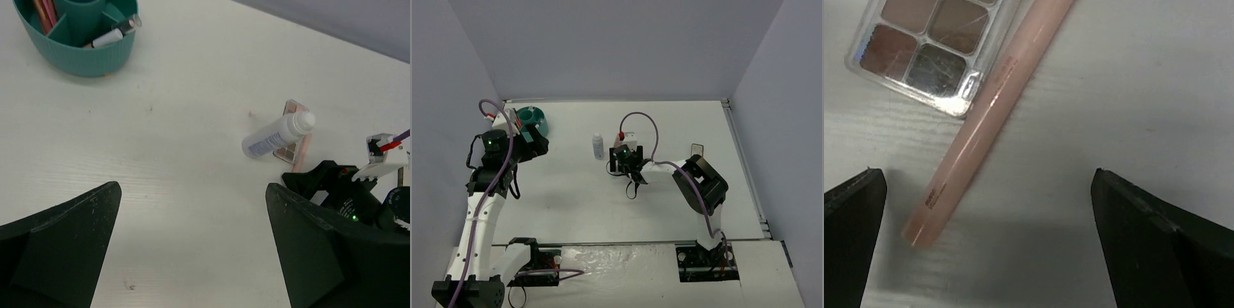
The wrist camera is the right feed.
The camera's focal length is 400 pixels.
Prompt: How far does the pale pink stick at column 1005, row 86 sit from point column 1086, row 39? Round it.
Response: Roughly 4 centimeters.

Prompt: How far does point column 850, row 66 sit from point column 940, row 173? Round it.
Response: Roughly 6 centimeters.

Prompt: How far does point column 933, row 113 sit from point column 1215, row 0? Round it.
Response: Roughly 12 centimeters.

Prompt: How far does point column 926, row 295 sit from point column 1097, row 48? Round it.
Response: Roughly 12 centimeters.

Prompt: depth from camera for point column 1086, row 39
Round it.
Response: Roughly 15 centimeters.

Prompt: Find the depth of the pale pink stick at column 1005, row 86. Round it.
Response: Roughly 15 centimeters.

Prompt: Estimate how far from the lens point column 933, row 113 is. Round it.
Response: Roughly 15 centimeters.

